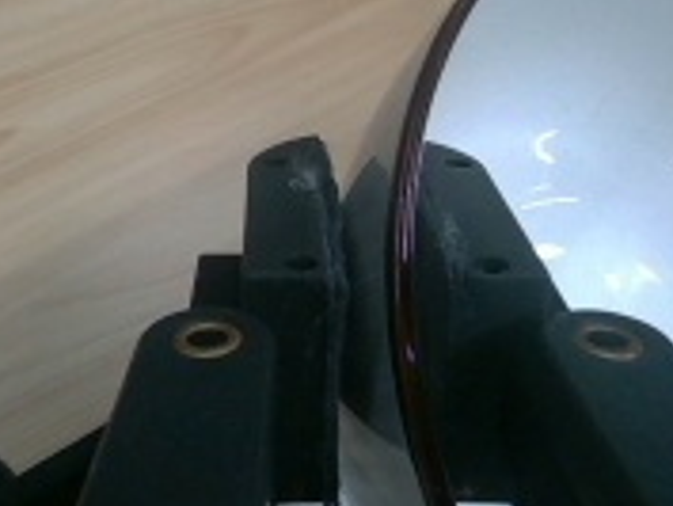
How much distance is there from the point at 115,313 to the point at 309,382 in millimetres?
167

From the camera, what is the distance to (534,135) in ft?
0.508

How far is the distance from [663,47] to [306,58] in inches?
6.86

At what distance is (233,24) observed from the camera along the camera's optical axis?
307 millimetres

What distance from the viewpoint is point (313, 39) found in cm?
31.5

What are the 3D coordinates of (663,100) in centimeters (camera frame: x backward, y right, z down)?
(-16.2, 6.3, -3.0)

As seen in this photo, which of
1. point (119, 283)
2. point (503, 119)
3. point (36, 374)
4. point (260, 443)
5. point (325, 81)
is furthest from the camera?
point (325, 81)

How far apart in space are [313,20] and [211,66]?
5.2cm

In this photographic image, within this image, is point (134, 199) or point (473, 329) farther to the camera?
point (134, 199)

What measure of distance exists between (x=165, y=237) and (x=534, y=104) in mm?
137

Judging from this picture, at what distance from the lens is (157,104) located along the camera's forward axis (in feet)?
0.911

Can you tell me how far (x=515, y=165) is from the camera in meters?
0.156

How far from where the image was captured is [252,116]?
11.33 inches

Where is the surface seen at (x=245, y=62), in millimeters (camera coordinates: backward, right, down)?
(-299, -34, -70)

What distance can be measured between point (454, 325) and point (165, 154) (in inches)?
8.08

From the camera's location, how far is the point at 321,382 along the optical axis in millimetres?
81

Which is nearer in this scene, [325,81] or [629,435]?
[629,435]

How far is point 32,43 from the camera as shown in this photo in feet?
0.899

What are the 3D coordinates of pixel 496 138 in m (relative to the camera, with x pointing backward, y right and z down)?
(-0.150, 0.028, -0.021)

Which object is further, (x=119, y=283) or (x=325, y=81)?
(x=325, y=81)

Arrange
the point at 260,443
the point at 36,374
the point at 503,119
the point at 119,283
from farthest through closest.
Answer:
1. the point at 119,283
2. the point at 36,374
3. the point at 503,119
4. the point at 260,443

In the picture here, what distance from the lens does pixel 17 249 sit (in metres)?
0.236

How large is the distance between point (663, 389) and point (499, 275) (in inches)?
0.72
